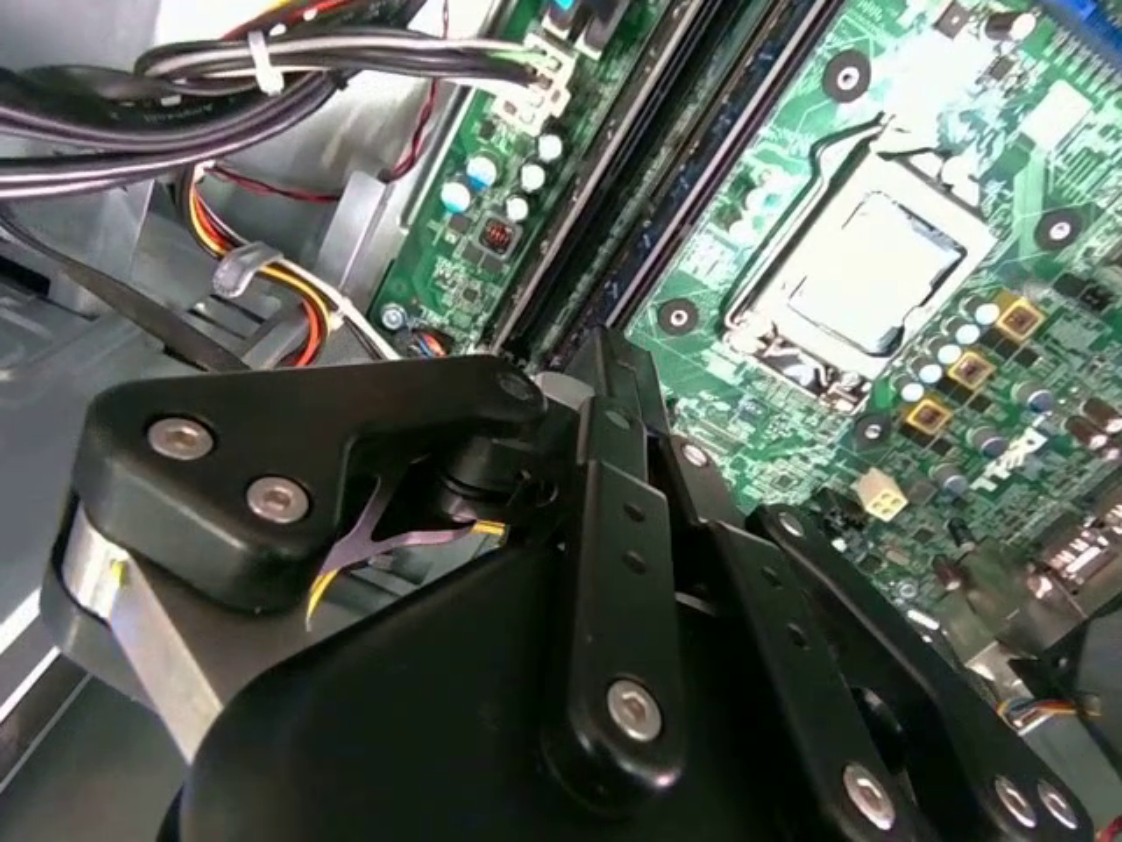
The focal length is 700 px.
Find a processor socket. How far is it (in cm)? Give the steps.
Position in the image: (879, 244)
Endpoints: (797, 384), (931, 153)
Span in the image = √((931 - 797)² + (384 - 153)²) = 267 px
Physical span ≈ 7.2 cm
Depth = focal length × physical span / span in the image = 700 × 7.2 / 267 = 18.9 cm
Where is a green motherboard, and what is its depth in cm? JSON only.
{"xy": [882, 323], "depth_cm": 19.9}
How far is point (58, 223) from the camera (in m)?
0.157
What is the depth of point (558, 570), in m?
0.087
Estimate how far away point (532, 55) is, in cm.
14.9
